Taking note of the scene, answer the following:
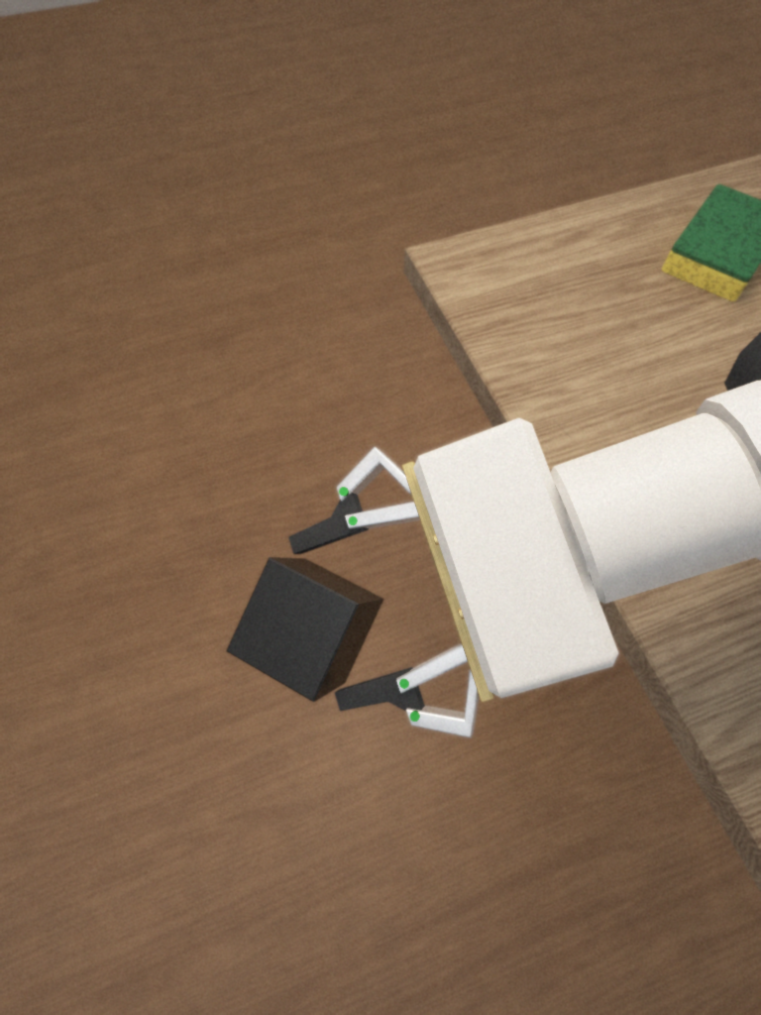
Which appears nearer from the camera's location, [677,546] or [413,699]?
[677,546]

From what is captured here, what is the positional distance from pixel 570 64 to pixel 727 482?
103.92 inches

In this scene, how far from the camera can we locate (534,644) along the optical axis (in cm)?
25.3

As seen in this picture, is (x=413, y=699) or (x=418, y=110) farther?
(x=418, y=110)

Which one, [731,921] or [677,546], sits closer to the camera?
[677,546]

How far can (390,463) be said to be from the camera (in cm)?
29.0

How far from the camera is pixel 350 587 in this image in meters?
0.302

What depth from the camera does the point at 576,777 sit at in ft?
3.668

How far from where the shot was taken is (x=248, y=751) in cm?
113.7

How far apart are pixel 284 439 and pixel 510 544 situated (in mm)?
1250

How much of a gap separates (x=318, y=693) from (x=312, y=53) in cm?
268.4

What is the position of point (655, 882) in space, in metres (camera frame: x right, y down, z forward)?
(0.467, 0.637, 1.041)

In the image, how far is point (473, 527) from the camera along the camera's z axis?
0.867ft

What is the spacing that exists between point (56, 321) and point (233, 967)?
5.036 ft

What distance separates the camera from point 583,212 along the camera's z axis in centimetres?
57.4

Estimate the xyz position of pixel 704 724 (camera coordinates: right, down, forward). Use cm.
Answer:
(19.0, 12.7, 35.9)

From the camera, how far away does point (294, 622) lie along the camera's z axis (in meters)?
0.276
